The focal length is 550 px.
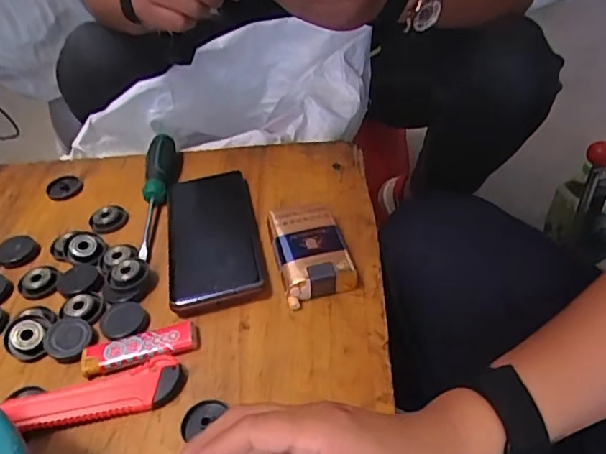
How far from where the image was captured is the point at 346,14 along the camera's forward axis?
0.522 meters

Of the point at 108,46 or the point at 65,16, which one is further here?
the point at 65,16

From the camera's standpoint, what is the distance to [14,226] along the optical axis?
53.4cm

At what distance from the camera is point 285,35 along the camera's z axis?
76.8 cm

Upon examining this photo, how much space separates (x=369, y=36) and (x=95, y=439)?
0.559 m

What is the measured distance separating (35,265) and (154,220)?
10.6cm

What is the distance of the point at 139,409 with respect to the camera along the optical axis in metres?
0.365

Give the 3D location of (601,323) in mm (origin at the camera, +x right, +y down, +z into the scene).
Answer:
(179, 58, 321)

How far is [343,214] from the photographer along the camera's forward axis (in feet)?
1.603

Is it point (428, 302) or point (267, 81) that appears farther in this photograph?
point (267, 81)

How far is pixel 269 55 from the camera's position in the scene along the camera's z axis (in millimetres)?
793

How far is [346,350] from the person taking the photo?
0.386 meters

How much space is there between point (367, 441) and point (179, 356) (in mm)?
178

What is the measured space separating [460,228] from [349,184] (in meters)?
0.128

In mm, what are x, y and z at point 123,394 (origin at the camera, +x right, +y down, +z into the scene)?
(-119, 112, 370)

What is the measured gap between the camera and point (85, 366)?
0.391m

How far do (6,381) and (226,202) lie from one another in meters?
0.224

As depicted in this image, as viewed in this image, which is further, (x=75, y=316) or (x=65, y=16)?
(x=65, y=16)

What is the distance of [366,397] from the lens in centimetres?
35.8

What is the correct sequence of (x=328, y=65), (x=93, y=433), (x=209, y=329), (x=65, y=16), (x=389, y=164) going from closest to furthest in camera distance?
(x=93, y=433) < (x=209, y=329) < (x=328, y=65) < (x=65, y=16) < (x=389, y=164)

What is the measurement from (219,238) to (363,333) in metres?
0.154

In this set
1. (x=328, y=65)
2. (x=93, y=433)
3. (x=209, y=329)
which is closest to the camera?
(x=93, y=433)

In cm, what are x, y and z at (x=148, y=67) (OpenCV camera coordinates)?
(-20.6, -21.3, 73.9)
